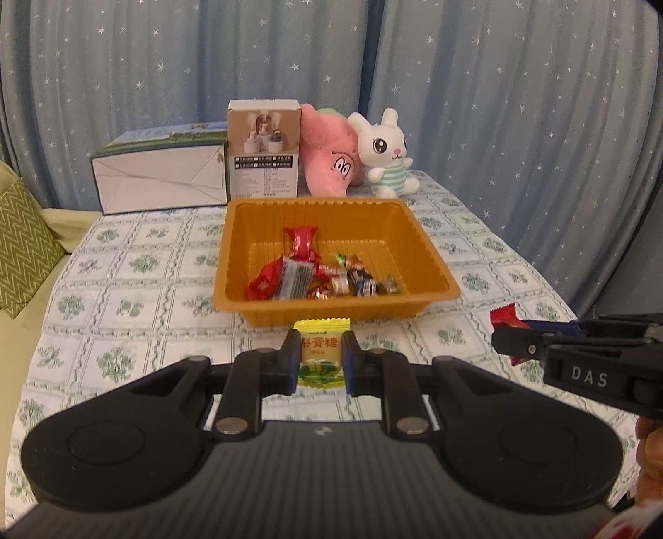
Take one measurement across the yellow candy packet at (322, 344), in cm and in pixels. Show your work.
True span ≈ 3.4 cm
Edge pixels: (321, 319), (324, 388)
Apparent span = √((324 − 321)² + (388 − 319)²) = 69 px
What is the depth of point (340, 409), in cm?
27.4
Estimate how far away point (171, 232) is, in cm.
47.4
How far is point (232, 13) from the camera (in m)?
0.589
